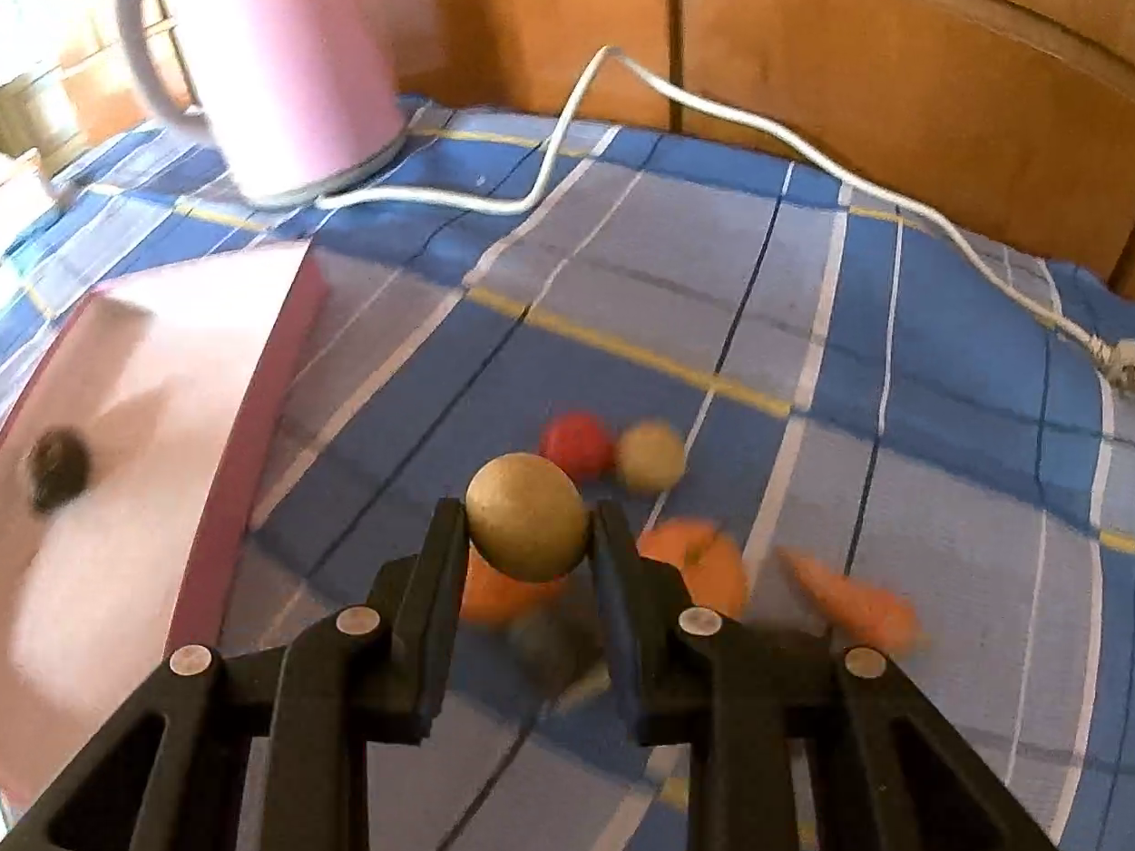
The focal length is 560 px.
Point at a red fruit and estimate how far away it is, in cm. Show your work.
Position in the image: (576, 442)
Opposite edges: (550, 421), (611, 469)
Size in pixels = sqrt((611 - 550)^2 + (469 - 421)^2) = 78 px
Actual size ≈ 2.8 cm
Depth = focal length * actual size / size in pixels = 560 * 2.8 / 78 = 20.1 cm
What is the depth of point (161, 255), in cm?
37.4
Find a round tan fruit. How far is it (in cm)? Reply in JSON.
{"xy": [528, 517], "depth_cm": 10.5}
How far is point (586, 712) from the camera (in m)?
0.149
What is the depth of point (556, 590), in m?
0.149
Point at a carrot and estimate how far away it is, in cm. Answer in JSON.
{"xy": [853, 602], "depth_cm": 14.9}
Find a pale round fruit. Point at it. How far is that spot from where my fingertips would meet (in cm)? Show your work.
Where the fingertips would meet: at (530, 519), depth ≈ 12.9 cm
Pale round fruit: at (651, 455), depth ≈ 19.2 cm
Ahead = object depth - fingertip depth = 19.2 - 12.9 = 6.3 cm
Right of the fingertips ≈ 4.3 cm
Down from the fingertips ≈ -0.5 cm
Straight-line distance = sqrt(ahead^2 + right^2 + down^2) = sqrt(6.3^2 + 4.3^2 + (-0.5)^2) = 7.6 cm
